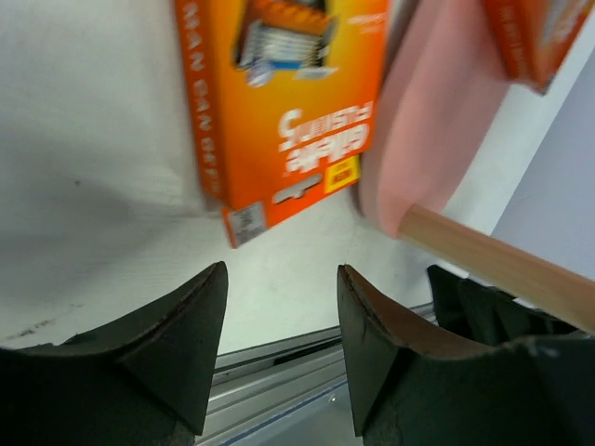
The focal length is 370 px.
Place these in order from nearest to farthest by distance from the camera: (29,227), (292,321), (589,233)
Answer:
(29,227) → (292,321) → (589,233)

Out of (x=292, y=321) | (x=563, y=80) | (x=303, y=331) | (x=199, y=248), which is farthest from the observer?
(x=563, y=80)

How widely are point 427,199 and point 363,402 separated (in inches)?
9.63

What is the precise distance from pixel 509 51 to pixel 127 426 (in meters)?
0.32

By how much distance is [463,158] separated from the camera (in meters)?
0.33

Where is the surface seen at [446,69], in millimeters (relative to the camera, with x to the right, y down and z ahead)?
(97, -102, 233)

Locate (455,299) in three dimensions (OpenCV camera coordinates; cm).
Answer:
(17.5, 8.0, 39.9)

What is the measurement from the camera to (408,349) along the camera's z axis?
6.3 cm

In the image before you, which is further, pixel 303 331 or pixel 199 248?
pixel 303 331

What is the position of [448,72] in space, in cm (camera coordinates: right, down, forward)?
(10.0, -10.1, 23.7)

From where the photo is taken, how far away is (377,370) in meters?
0.08

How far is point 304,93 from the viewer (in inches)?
6.16

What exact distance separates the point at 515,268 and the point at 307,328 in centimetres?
16.9

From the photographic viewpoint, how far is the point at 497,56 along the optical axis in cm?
28.3

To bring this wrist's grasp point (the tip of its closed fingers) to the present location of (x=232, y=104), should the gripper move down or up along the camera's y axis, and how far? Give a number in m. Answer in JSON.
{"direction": "up", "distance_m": 0.062}

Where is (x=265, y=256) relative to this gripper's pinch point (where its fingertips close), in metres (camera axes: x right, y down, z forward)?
(-0.014, 0.002, 0.081)

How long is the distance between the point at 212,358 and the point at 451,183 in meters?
0.29

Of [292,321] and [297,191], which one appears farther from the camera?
[292,321]

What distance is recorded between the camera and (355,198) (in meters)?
0.28

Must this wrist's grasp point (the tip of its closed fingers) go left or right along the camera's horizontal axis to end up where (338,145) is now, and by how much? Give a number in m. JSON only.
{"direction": "right", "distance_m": 0.028}

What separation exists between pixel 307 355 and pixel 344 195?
17.8cm

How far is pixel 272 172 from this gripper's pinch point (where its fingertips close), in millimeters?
44

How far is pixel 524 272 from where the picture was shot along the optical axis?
23.2 cm

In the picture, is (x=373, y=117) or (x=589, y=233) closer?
(x=373, y=117)

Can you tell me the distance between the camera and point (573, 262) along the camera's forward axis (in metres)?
0.70

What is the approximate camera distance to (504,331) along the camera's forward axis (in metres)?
0.33

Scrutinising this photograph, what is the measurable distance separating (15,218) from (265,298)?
0.521 ft
